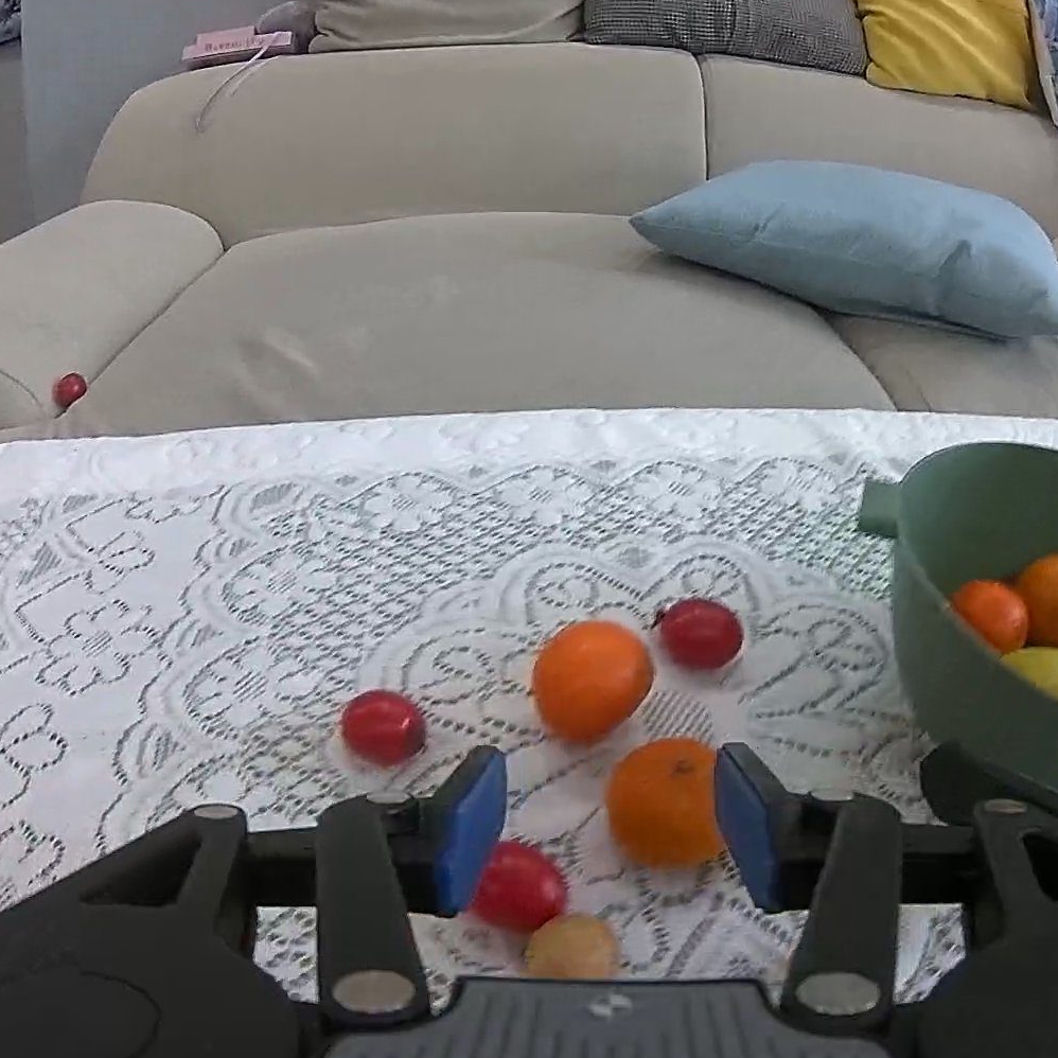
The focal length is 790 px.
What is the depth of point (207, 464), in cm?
45.7
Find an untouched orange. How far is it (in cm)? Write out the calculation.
Pixel: (666, 803)
Edge pixels: (657, 740), (666, 871)
Span in the image = √((666 − 657)² + (871 − 740)²) = 131 px
Actual span ≈ 4.3 cm
Depth = focal length × actual span / span in the image = 790 × 4.3 / 131 = 25.9 cm
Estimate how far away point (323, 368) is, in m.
0.578
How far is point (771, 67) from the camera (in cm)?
109.0
